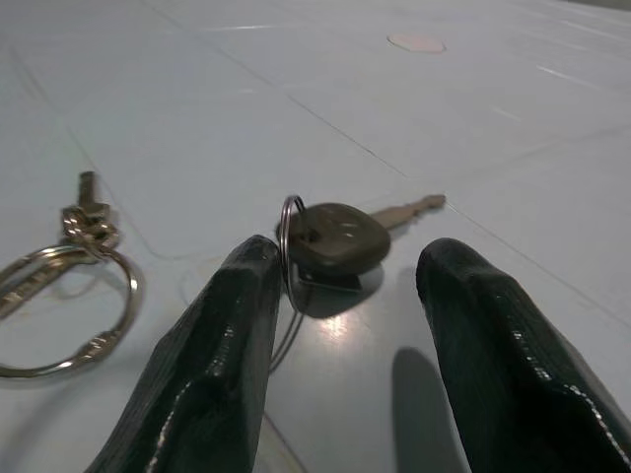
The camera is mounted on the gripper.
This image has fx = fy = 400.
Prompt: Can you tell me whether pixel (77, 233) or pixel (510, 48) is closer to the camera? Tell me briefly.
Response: Looks like pixel (77, 233).

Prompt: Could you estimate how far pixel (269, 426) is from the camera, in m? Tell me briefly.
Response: Roughly 0.096 m from the viewpoint.

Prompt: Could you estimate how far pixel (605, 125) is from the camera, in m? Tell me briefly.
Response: About 0.249 m from the camera.

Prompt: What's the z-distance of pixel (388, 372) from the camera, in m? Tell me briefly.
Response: About 0.109 m from the camera.

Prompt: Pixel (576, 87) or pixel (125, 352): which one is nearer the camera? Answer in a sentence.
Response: Pixel (125, 352) sits closer.

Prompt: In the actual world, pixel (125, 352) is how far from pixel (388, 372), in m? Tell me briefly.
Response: approx 0.070 m

